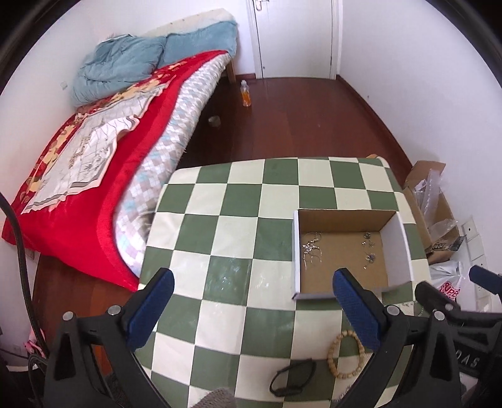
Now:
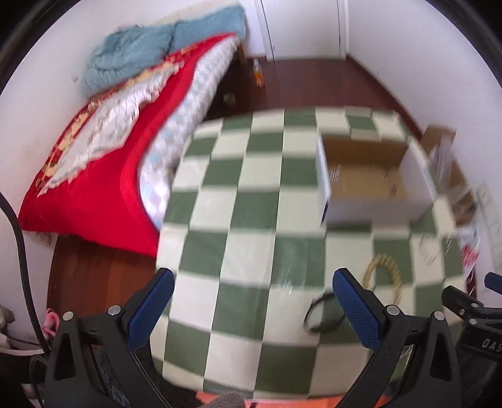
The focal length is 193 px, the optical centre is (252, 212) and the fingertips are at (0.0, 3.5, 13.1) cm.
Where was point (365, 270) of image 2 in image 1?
[331, 343]
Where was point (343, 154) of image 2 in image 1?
[320, 225]
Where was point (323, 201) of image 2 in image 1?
[294, 285]
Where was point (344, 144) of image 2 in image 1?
[322, 216]
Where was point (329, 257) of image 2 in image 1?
[297, 330]
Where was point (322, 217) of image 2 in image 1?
[292, 297]
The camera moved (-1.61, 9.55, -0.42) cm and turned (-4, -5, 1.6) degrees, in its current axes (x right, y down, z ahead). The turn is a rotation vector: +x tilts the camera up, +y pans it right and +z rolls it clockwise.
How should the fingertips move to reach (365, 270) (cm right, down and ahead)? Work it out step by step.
In image 1: (331, 343)
Lens distortion: too large to triangulate
Estimated depth ≈ 23.4 cm
Right of the camera ≈ 16.3 cm
Down from the camera ≈ 8.3 cm
From the fingertips = (right, down, depth) − fingertips = (16.3, 8.3, 23.4) − (0.0, 3.5, 13.1) = (16.3, 4.8, 10.3) cm
Between the fingers? no
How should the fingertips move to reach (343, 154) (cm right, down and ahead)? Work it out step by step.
In image 1: (320, 225)
Lens distortion: too large to triangulate
Estimated depth ≈ 29.4 cm
Right of the camera ≈ 15.6 cm
Down from the camera ≈ -10.1 cm
From the fingertips = (right, down, depth) − fingertips = (15.6, -10.1, 29.4) − (0.0, 3.5, 13.1) = (15.6, -13.6, 16.3) cm
Between the fingers? no
